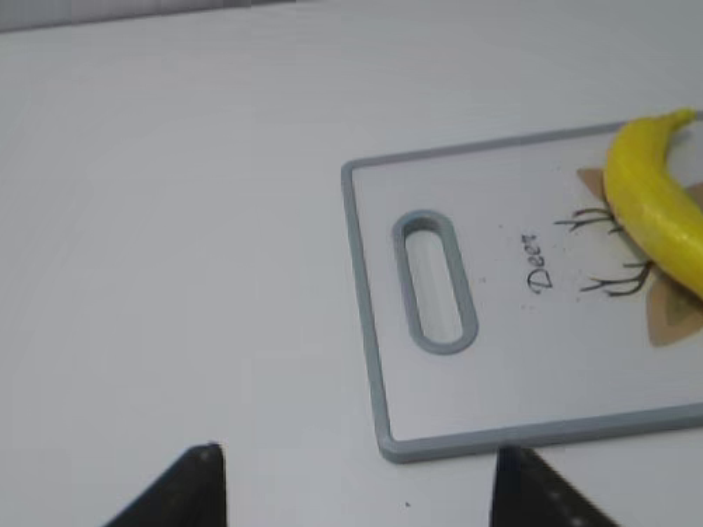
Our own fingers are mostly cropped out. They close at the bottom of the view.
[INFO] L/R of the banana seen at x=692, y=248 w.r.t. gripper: Right
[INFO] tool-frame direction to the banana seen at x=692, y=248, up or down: Down
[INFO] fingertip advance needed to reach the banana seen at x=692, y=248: 27.2 centimeters
